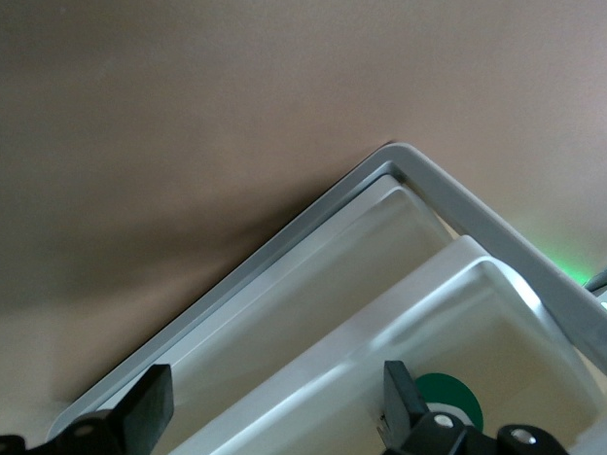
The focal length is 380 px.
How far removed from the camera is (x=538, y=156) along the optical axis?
0.272 metres

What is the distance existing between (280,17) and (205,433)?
0.172 m

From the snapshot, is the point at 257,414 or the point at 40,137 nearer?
the point at 40,137

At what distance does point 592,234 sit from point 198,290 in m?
0.443

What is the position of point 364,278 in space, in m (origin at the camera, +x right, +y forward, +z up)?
(0.031, 0.196, -0.026)

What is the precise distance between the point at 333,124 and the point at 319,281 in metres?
0.081

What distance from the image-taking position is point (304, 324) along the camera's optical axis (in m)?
0.201

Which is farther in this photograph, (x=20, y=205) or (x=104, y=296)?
(x=104, y=296)

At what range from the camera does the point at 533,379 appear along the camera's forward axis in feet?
0.563

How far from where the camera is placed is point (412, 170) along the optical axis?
192 mm

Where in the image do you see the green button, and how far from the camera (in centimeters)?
[449, 401], 18.6 centimeters

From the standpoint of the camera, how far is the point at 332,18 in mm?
149

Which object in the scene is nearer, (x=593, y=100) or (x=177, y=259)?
(x=177, y=259)

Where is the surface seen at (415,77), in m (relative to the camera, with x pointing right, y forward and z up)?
(0.055, 0.183, 0.073)

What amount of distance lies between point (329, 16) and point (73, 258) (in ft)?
0.508

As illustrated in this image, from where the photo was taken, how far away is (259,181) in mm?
188

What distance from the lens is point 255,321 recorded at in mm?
208

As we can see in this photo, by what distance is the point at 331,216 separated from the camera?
0.681 feet

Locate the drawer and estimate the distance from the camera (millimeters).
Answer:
(310, 312), 201 millimeters
